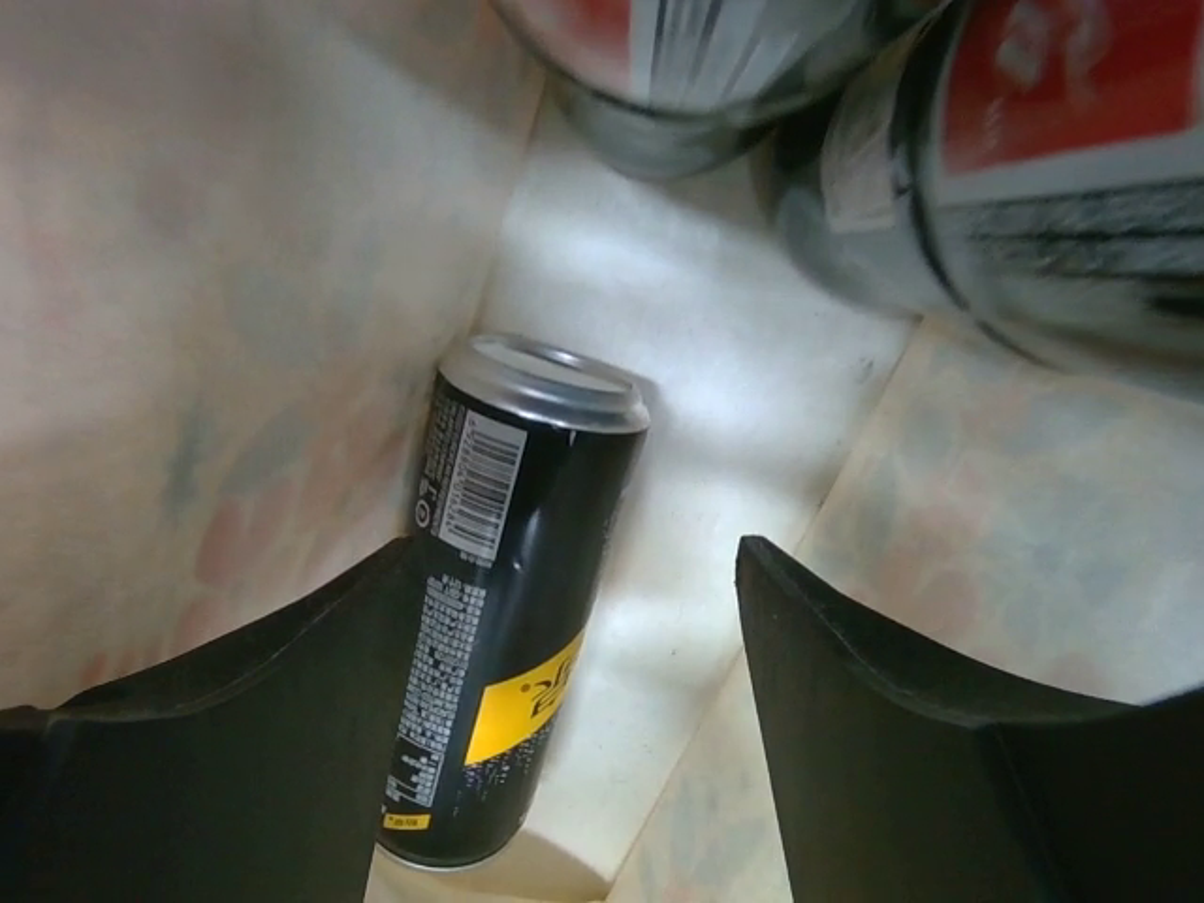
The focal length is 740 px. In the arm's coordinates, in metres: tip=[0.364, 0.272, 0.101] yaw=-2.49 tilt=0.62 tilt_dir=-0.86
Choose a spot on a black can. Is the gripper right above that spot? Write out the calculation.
Black can: at (537, 427)
Going straight down, the gripper lands at: (587, 502)
Offset right in the image: about -0.011 m
Offset up in the image: about 0.020 m
Image right, in the arm's axes = (cos(yaw), sin(yaw)) = (cos(-2.49), sin(-2.49)) = (-0.795, -0.606)
Image up, in the arm's axes = (-sin(yaw), cos(yaw)) = (0.606, -0.795)
Move = offset right * image right + offset up * image up = -0.011 * (-0.795, -0.606) + 0.020 * (0.606, -0.795) = (0.021, -0.009) m
Goal = tip + move = (0.364, 0.272) + (0.021, -0.009) = (0.385, 0.263) m
Distance to move = sqrt(0.021^2 + (-0.009)^2) = 0.023 m
Lined up (within 0.02 m)? 0.023 >= 0.02, so no
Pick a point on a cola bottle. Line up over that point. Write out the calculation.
Cola bottle: at (1001, 179)
Going straight down, the gripper lands at: (587, 502)
Offset right in the image: about 0.049 m
Offset up in the image: about 0.064 m
Image right, in the arm's axes = (cos(yaw), sin(yaw)) = (cos(-2.49), sin(-2.49)) = (-0.795, -0.606)
Image up, in the arm's axes = (-sin(yaw), cos(yaw)) = (0.606, -0.795)
Move = offset right * image right + offset up * image up = 0.049 * (-0.795, -0.606) + 0.064 * (0.606, -0.795) = (0.000, -0.081) m
Goal = tip + move = (0.364, 0.272) + (0.000, -0.081) = (0.364, 0.191) m
Distance to move = sqrt(0.000^2 + (-0.081)^2) = 0.081 m
Lined up already (within 0.02 m)? 0.081 >= 0.02, so no
